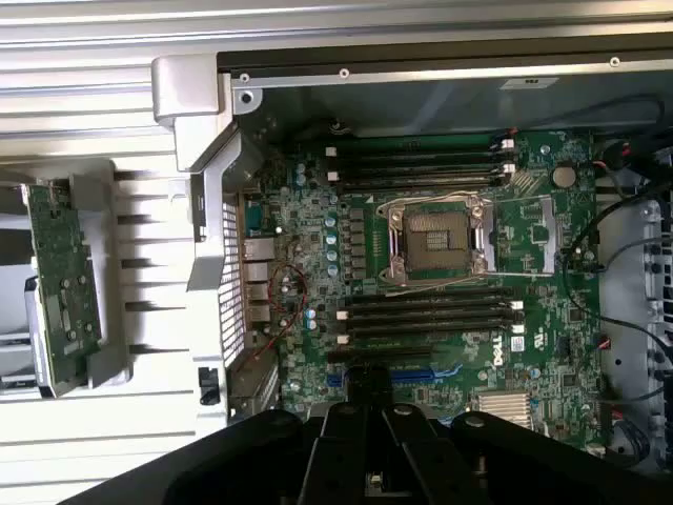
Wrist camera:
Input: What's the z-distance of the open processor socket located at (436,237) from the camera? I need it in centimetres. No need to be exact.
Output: The camera is separated from the open processor socket located at (436,237) by 36 cm.
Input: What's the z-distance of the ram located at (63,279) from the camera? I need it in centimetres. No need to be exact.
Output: The camera is separated from the ram located at (63,279) by 31 cm.
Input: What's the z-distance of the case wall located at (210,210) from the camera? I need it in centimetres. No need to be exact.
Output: The camera is separated from the case wall located at (210,210) by 22 cm.
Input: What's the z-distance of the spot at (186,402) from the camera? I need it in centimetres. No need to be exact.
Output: The camera is separated from the spot at (186,402) by 38 cm.
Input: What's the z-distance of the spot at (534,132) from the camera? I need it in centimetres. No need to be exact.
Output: The camera is separated from the spot at (534,132) by 35 cm.
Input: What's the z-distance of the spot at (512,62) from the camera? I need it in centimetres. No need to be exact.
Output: The camera is separated from the spot at (512,62) by 21 cm.
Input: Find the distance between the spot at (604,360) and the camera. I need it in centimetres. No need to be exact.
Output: From the lens, the spot at (604,360) is about 36 cm away.
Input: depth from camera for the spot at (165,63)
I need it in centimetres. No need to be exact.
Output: The range from the camera to the spot at (165,63) is 21 cm.
